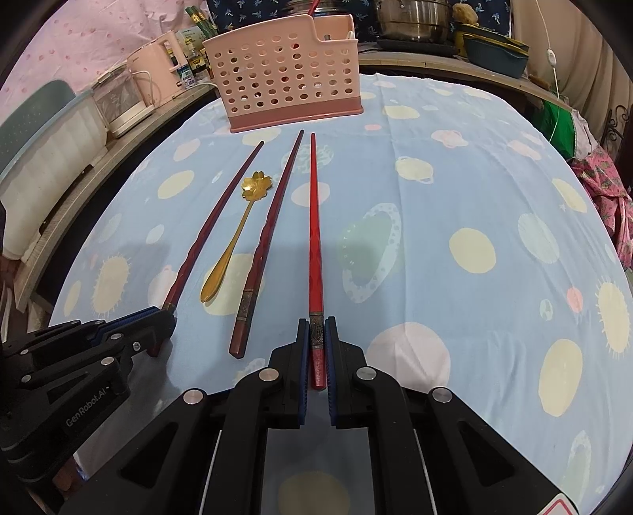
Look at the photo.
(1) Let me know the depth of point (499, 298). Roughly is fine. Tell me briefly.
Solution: Point (499, 298) sits 11 cm from the camera.
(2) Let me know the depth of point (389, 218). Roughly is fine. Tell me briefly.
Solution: Point (389, 218) sits 16 cm from the camera.
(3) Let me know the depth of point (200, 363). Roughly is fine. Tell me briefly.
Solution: Point (200, 363) sits 12 cm from the camera.
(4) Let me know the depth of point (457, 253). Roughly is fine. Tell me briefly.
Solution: Point (457, 253) sits 13 cm from the camera.
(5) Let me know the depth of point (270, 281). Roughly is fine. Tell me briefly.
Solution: Point (270, 281) sits 15 cm from the camera.
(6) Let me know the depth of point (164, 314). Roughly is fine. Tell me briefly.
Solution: Point (164, 314) sits 13 cm from the camera.
